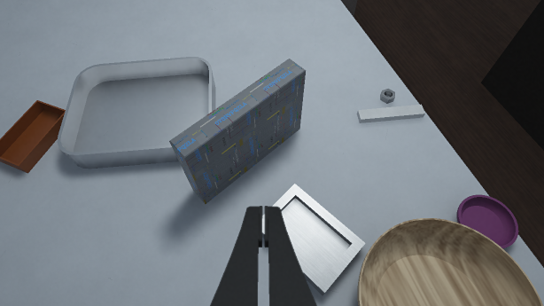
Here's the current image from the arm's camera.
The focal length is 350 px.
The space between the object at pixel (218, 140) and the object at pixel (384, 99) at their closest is 0.11 m.
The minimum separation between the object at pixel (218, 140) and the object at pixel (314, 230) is 0.05 m.
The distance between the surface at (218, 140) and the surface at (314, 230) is 0.13 m.
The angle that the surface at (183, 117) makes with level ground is 0°.
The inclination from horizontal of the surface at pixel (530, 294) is 84°.
